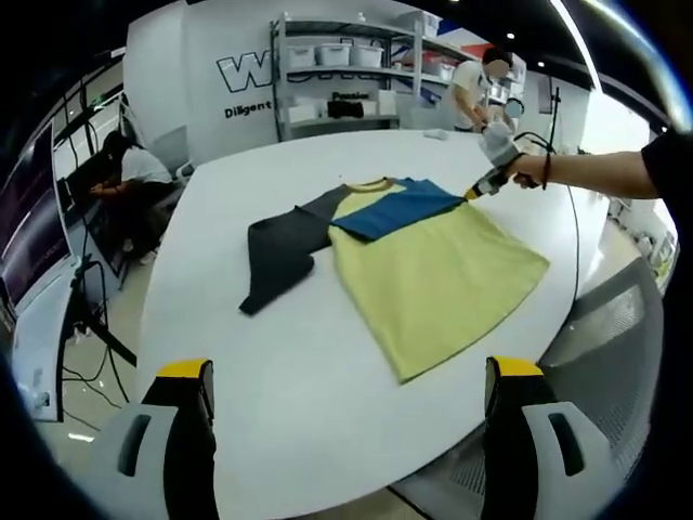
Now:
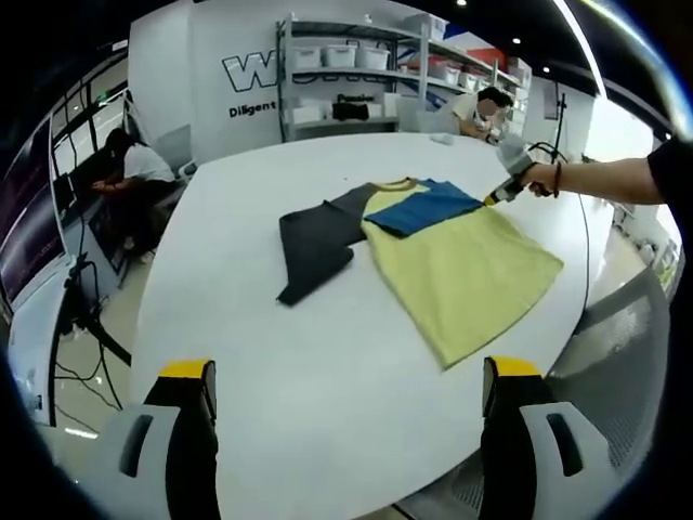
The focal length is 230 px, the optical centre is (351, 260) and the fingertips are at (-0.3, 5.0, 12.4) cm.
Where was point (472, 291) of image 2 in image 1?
[442, 297]
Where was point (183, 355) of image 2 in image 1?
[182, 356]
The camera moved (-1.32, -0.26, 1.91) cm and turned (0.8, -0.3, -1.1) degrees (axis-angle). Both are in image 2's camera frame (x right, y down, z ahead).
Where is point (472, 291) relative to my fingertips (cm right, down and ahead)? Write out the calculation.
In image 1: (442, 297)
Lens distortion: too large to triangulate
Depth: about 28.4 cm
Right of the camera: about 16.7 cm
Down from the camera: about 4.4 cm
From the fingertips = (right, down, depth) - fingertips = (16.7, 4.4, 28.4) - (-0.3, 5.0, 12.4) = (17.0, -0.6, 16.0) cm
Between the fingers? no
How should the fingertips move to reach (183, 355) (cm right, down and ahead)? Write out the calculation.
In image 1: (182, 356)
Lens distortion: too large to triangulate
Depth: about 20.6 cm
Right of the camera: about -20.4 cm
Down from the camera: about 11.6 cm
From the fingertips = (right, down, depth) - fingertips = (-20.4, 11.6, 20.6) - (-0.3, 5.0, 12.4) = (-20.1, 6.6, 8.2) cm
Between the fingers? no
